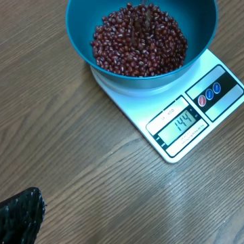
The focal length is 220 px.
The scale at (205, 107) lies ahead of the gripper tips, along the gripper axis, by 203mm.
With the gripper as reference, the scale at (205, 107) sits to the right.
